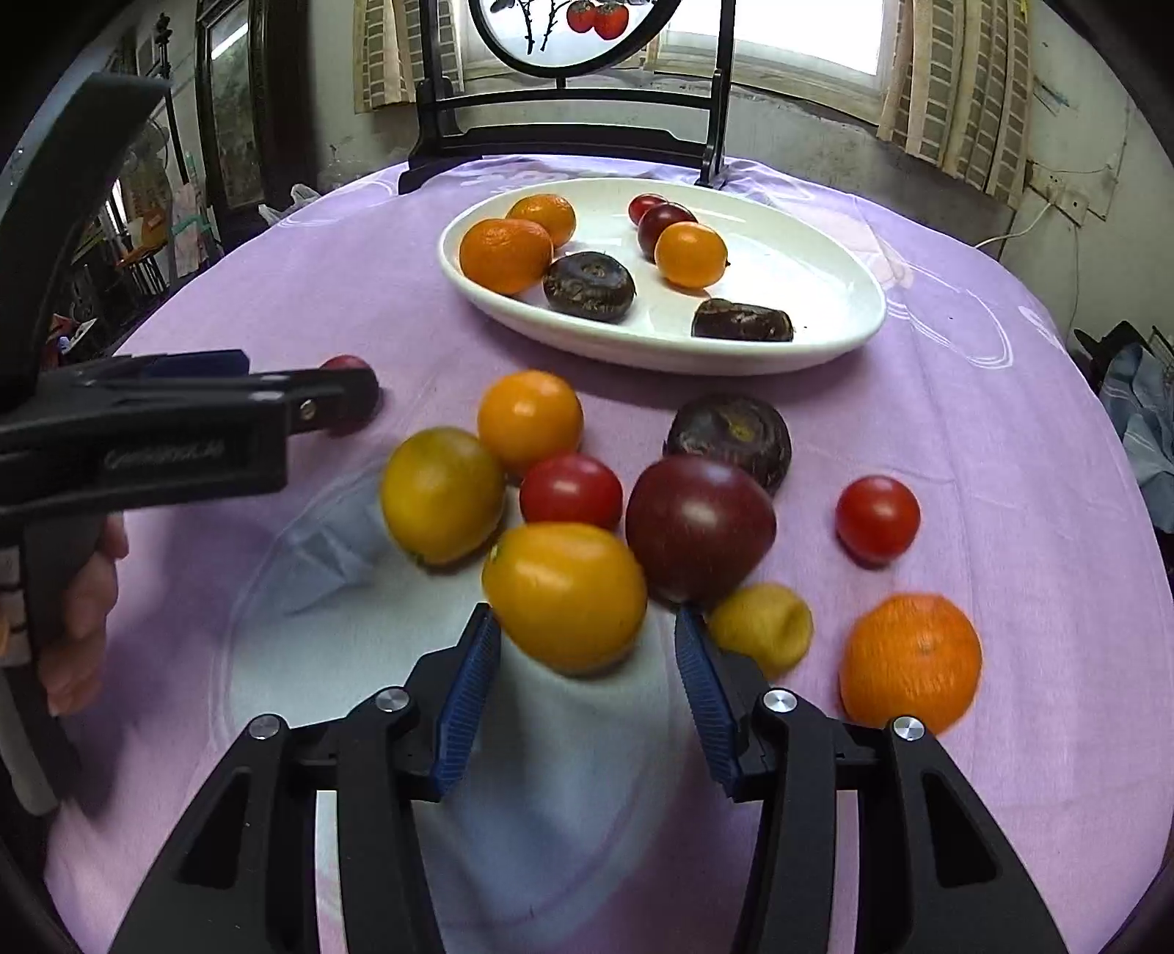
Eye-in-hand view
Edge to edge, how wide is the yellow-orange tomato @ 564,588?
About 4.1 centimetres.

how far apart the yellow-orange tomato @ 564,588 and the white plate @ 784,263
About 27.5 centimetres.

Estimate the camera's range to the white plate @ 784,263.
About 25.6 centimetres.

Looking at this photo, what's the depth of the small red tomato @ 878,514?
About 12.5 centimetres.

